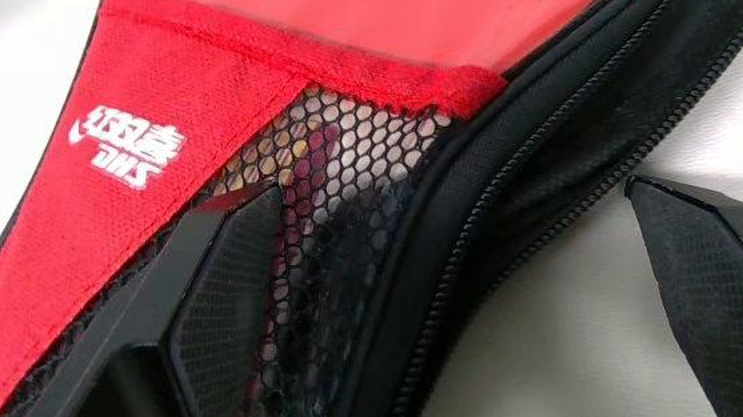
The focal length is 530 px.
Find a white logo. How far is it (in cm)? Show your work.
Pixel: (135, 145)
Opposite edges: (106, 172), (137, 117)
Size in pixels = √((137 - 106)² + (172 - 117)²) = 63 px
Actual size ≈ 1.4 cm
Distance from the camera = focal length × actual size / size in pixels = 530 × 1.4 / 63 = 11.8 cm
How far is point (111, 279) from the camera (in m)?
0.109
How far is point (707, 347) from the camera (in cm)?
7.8
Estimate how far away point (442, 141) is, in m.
0.093
